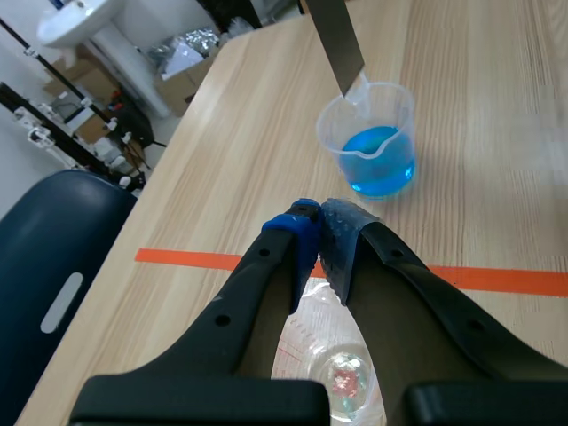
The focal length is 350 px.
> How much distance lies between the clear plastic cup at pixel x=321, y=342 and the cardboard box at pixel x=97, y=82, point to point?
Roughly 2469 millimeters.
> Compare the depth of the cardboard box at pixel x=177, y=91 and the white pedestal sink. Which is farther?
It would be the cardboard box.
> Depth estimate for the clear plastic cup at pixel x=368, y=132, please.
Around 387 millimeters.
